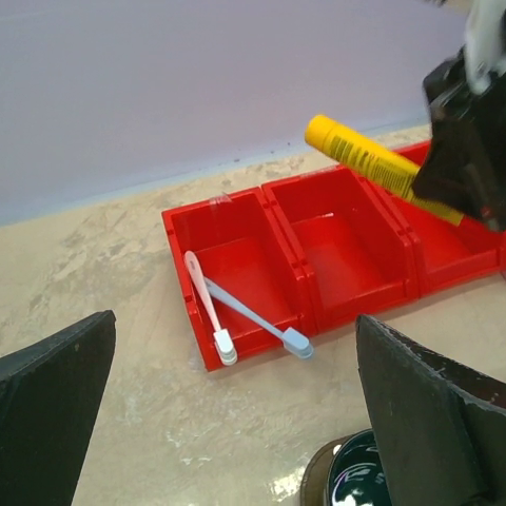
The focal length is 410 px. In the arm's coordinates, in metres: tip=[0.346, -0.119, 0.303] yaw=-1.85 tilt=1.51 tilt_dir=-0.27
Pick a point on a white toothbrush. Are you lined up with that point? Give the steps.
White toothbrush: pixel (225, 347)
Spot straight below the gripper: (265, 478)
Gap right in the image ≈ -0.032 m
Gap up in the image ≈ 0.097 m
Image right, in the arm's axes = (cos(yaw), sin(yaw)) = (cos(-1.85), sin(-1.85)) = (-0.276, -0.961)
Image up, in the arm's axes = (-sin(yaw), cos(yaw)) = (0.961, -0.276)
Move = gap right * image right + gap up * image up = -0.032 * (-0.276, -0.961) + 0.097 * (0.961, -0.276) = (0.102, 0.004) m
Goal = tip + move = (0.346, -0.119) + (0.102, 0.004) = (0.448, -0.115) m
Distance to move = sqrt(0.102^2 + 0.004^2) = 0.102 m
Lined up (within 0.02 m)? 0.102 >= 0.02, so no
